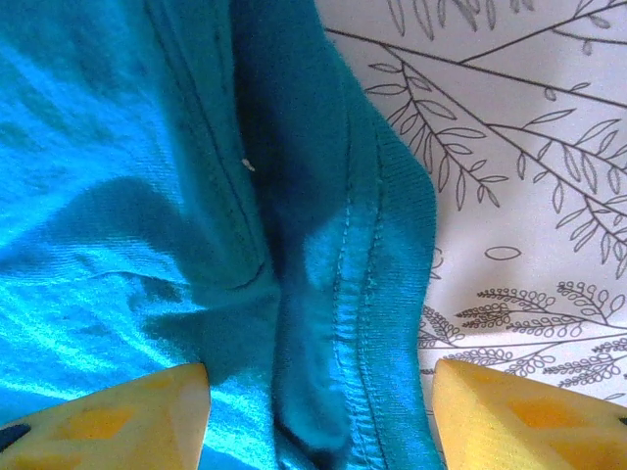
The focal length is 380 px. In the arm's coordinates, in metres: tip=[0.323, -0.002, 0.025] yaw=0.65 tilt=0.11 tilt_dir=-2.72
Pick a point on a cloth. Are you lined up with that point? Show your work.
Cloth: at (153, 255)
Spot straight below the gripper: (323, 361)
Gap right in the image ≈ -0.034 m
Gap up in the image ≈ 0.036 m
Image right, in the arm's axes = (cos(yaw), sin(yaw)) = (cos(0.65), sin(0.65)) = (0.796, 0.605)
Image up, in the arm's axes = (-sin(yaw), cos(yaw)) = (-0.605, 0.796)
Move = gap right × image right + gap up × image up = -0.034 × (0.796, 0.605) + 0.036 × (-0.605, 0.796) = (-0.049, 0.008) m
Target = tip + move = (0.323, -0.002) + (-0.049, 0.008) = (0.274, 0.006) m
Length of the move = √((-0.049)² + 0.008²) = 0.050 m
Lined up (within 0.02 m)? 0.050 ≥ 0.02, so no
